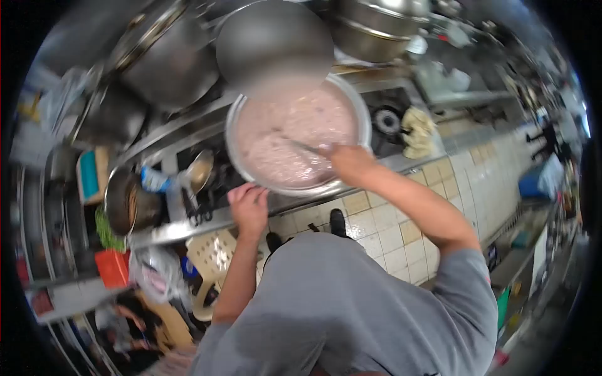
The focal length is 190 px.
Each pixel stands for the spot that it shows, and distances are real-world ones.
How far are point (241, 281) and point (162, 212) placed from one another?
0.58 meters

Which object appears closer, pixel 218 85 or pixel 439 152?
pixel 218 85

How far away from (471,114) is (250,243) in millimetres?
2861

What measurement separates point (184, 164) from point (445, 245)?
975mm

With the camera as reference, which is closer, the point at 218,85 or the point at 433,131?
the point at 218,85

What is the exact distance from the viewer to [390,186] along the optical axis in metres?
0.35

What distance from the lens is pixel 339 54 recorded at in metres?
0.66

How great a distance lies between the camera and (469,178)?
1.67m

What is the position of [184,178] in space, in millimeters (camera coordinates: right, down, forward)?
(-457, -34, 645)

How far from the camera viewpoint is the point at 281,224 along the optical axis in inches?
62.53

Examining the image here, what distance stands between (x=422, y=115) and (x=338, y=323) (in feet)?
2.88

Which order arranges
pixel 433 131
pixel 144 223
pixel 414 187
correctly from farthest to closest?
1. pixel 433 131
2. pixel 144 223
3. pixel 414 187

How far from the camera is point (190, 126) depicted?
74.8 cm

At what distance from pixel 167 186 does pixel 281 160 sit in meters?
0.58

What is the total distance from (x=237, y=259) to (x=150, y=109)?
81.0 centimetres

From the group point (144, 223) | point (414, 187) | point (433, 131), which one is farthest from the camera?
point (433, 131)

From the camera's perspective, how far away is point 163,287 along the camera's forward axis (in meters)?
0.98

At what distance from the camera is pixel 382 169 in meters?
0.36

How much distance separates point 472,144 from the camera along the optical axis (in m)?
1.72

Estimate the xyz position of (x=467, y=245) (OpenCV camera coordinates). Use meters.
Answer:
(0.333, 0.117, 0.269)

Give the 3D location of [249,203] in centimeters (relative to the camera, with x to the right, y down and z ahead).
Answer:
(-13.3, 4.2, 46.8)

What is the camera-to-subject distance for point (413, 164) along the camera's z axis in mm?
736
